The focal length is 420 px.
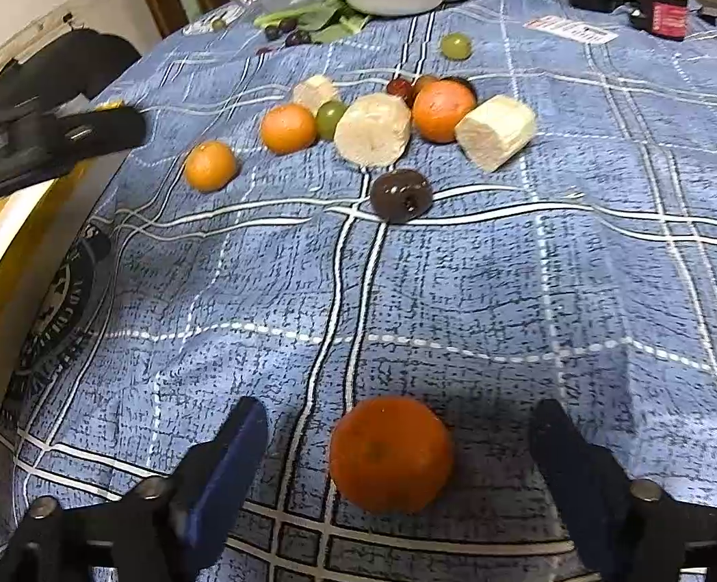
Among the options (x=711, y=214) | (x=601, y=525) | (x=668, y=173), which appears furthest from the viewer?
(x=668, y=173)

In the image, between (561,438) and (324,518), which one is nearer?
(561,438)

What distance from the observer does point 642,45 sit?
27.4 centimetres

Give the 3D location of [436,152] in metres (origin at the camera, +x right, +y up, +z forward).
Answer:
(0.042, 0.076, 0.219)

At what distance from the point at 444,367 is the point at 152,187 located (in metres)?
0.24

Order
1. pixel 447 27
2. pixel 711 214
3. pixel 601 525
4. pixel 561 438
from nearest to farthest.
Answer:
1. pixel 601 525
2. pixel 561 438
3. pixel 711 214
4. pixel 447 27

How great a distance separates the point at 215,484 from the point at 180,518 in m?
0.01

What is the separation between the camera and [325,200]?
0.21 meters

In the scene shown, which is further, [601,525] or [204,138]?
[204,138]

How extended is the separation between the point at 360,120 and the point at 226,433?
167mm

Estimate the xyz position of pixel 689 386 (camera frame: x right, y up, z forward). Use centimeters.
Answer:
(11.3, -3.3, 10.9)

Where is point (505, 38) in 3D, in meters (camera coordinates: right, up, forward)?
(0.127, 0.227, 0.311)

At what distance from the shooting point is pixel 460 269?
164 mm

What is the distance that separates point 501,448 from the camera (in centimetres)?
11.8

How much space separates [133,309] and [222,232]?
64 millimetres

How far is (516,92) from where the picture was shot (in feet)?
0.81

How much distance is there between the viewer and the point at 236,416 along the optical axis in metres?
0.10

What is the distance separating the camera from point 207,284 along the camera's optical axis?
7.74 inches

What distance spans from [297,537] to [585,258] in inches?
5.86

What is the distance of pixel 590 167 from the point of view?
18.7 cm

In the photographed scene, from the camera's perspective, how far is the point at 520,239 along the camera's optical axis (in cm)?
16.6

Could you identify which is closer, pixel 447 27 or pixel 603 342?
pixel 603 342

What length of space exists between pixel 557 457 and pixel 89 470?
180 millimetres
